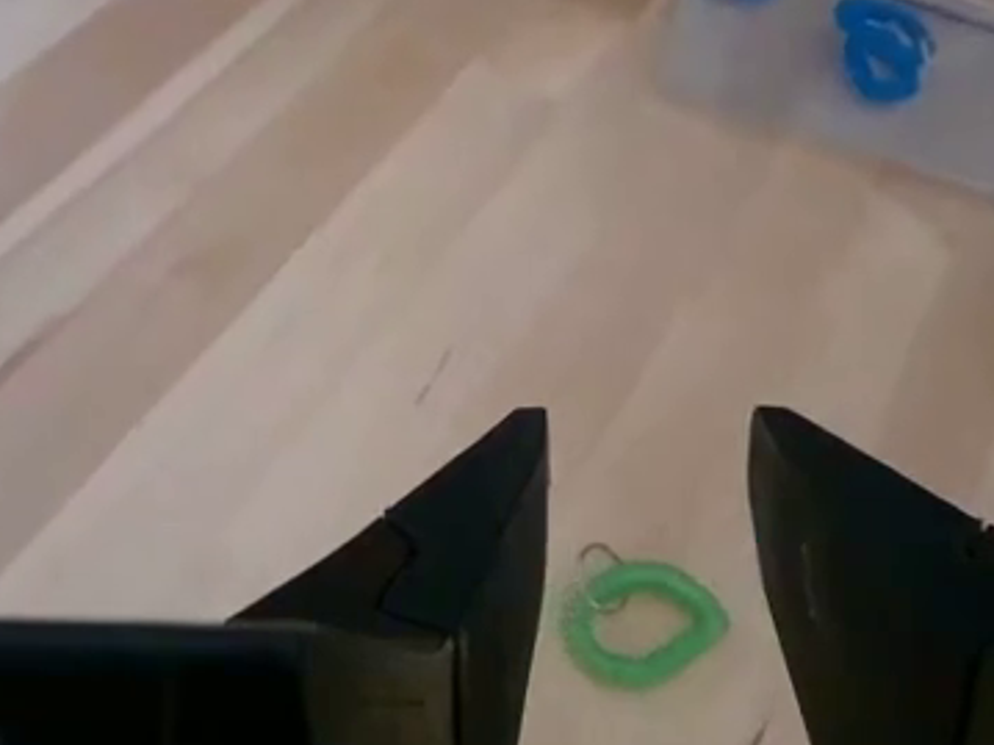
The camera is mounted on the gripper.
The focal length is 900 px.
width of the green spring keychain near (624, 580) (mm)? Approx. 53 millimeters.
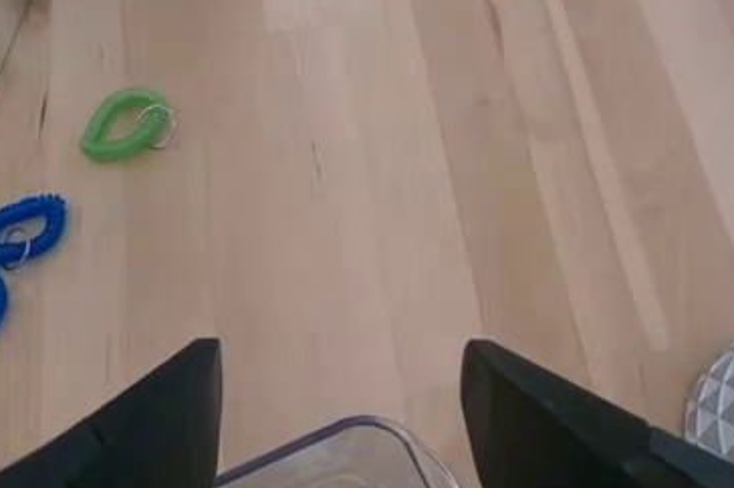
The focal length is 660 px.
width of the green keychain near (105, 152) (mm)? Approx. 55 millimeters.
